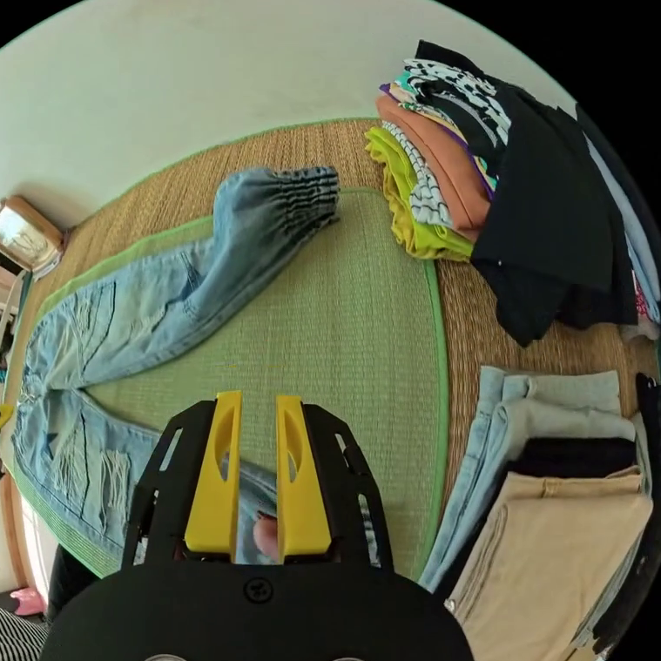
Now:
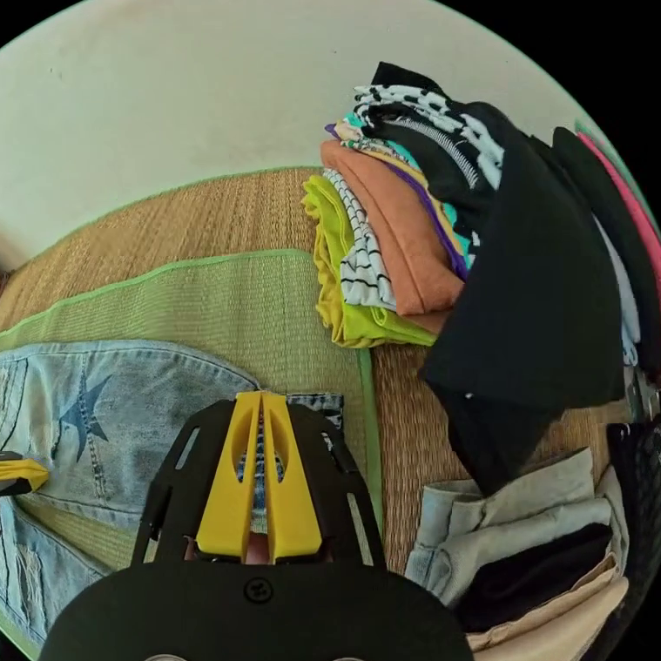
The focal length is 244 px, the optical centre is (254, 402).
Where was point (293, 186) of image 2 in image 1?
[355, 135]
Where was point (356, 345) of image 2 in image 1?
[424, 255]
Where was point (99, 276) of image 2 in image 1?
[182, 214]
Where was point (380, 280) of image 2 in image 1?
[440, 206]
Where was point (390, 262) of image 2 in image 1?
[446, 194]
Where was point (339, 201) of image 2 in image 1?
[401, 149]
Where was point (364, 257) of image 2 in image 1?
[427, 191]
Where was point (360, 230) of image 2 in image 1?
[421, 172]
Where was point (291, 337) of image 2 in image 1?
[371, 252]
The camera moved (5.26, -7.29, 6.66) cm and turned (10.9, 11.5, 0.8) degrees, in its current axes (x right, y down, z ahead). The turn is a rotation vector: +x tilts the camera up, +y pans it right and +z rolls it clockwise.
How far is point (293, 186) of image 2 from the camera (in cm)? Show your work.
Match in image 1: (355, 135)
Lens distortion: too large to triangulate
Depth: about 34.0 cm
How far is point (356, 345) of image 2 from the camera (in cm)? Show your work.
Match in image 1: (424, 255)
Lens distortion: too large to triangulate
Depth: about 21.1 cm
